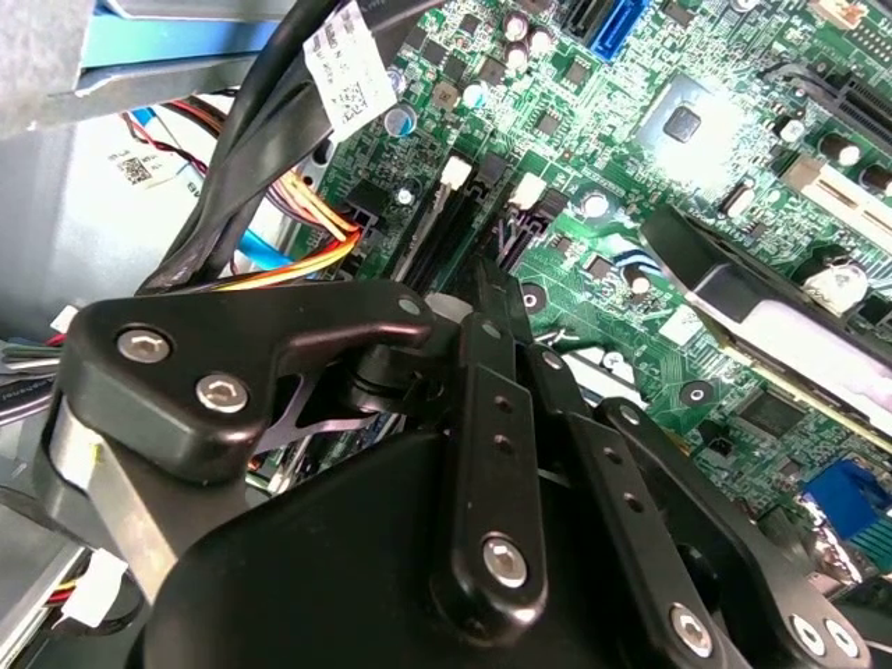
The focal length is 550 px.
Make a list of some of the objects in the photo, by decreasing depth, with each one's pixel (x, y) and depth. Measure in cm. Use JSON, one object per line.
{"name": "white cable label", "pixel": [62, 322], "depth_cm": 22.6}
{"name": "blue slot connector", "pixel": [853, 501], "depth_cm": 20.4}
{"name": "black memory slot", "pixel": [438, 247], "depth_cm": 17.7}
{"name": "white cable label", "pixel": [95, 593], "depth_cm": 16.9}
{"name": "green circuit board", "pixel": [579, 121], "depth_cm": 16.3}
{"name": "orange yellow wire", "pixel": [312, 264], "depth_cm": 15.1}
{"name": "black memory slot", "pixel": [855, 103], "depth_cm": 15.0}
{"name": "orange yellow wire", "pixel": [304, 208], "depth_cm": 14.2}
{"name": "white cable label", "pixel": [142, 167], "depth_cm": 13.6}
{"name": "orange yellow wire", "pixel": [291, 180], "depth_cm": 13.5}
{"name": "black cable bundle", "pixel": [278, 117], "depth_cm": 10.5}
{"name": "white cable label", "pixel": [346, 67], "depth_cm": 9.5}

